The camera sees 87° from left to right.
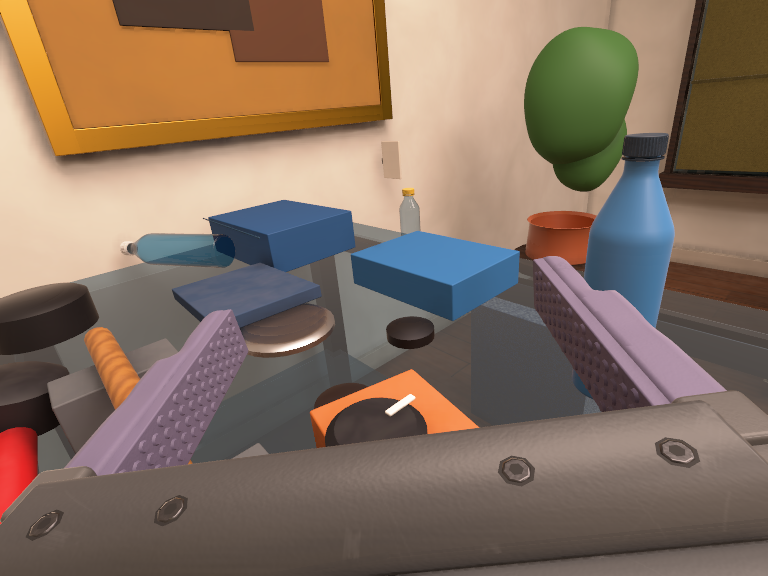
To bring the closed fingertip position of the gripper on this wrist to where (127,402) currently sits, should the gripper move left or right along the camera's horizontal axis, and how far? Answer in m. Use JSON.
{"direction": "left", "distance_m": 0.069}

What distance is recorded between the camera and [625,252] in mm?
355

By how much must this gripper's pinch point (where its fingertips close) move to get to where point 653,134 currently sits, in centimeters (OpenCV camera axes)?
(22.5, -13.5, 18.6)

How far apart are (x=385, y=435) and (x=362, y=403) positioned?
0.037m

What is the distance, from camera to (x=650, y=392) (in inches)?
3.14

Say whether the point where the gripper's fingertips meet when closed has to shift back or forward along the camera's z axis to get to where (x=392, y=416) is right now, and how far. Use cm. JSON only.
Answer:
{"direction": "forward", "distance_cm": 12.8}

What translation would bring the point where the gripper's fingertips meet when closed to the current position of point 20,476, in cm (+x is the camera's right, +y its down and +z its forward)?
(-31.7, 15.7, 20.3)

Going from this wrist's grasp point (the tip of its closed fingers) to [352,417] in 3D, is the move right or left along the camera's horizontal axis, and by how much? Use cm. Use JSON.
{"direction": "left", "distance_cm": 2.1}

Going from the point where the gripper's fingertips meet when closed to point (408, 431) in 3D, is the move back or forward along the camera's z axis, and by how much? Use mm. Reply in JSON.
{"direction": "forward", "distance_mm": 114}

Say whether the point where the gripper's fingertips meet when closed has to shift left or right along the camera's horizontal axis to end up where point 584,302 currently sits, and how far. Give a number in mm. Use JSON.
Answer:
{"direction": "right", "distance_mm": 55}

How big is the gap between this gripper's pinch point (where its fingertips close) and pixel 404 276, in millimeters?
505

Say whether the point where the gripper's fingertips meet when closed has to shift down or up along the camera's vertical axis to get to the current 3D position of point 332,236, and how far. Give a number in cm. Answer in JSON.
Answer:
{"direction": "up", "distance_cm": 12.5}

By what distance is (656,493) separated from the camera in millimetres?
49

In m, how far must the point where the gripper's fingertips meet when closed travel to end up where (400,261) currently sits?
0.542

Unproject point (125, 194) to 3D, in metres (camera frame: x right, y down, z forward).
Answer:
(-0.647, -0.234, 1.018)

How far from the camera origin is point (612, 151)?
1.335 meters

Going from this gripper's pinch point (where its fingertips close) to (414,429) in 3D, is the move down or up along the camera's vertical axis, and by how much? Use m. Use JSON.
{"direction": "down", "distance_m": 0.086}

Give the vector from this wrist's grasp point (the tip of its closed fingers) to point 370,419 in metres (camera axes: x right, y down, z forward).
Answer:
(-0.008, 0.083, 0.127)

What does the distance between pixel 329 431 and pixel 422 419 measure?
0.211 feet

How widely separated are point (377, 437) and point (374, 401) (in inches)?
1.41
